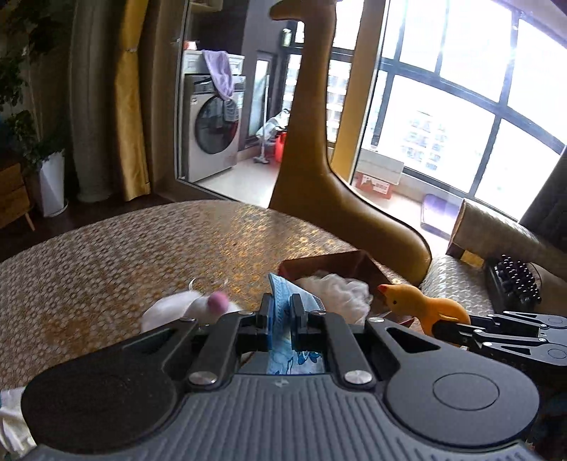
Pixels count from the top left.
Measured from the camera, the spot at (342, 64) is 221 cm away.
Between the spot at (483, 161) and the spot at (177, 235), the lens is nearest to the spot at (177, 235).
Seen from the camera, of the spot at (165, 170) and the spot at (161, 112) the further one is the spot at (165, 170).
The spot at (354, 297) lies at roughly 40 cm from the camera.
